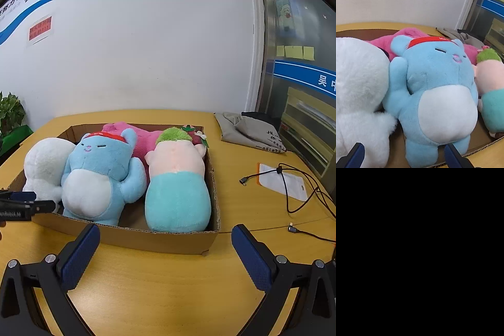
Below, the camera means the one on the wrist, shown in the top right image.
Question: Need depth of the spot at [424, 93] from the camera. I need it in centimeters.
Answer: Approximately 14.2cm.

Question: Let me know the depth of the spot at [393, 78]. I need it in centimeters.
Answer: Approximately 14.9cm.

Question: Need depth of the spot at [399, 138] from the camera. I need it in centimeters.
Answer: Approximately 16.7cm.

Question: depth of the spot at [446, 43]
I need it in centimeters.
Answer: Approximately 15.1cm.

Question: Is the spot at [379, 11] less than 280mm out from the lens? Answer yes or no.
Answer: No.

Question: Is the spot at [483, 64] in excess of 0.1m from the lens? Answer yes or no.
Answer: Yes.

